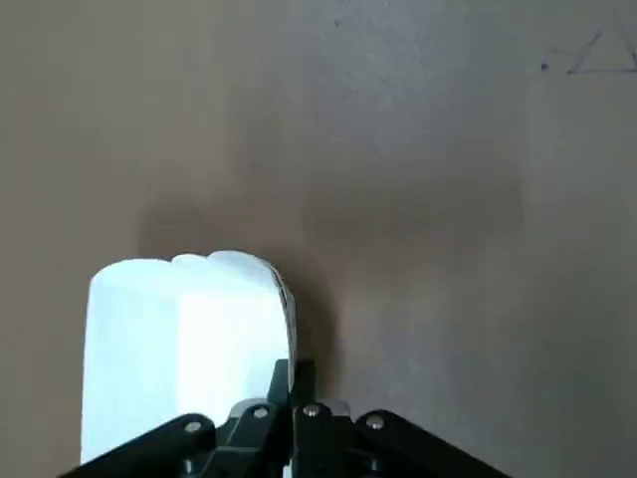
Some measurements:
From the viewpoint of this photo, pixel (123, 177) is 7.8 inches away.
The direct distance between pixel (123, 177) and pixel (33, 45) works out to 3.2 inches.
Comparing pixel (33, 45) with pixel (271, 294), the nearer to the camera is pixel (271, 294).
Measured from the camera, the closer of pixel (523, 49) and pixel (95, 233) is pixel (523, 49).
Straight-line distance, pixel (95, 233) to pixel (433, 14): 7.7 inches.
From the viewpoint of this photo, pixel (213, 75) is 6.9 inches away.
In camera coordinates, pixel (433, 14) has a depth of 5.8 inches.
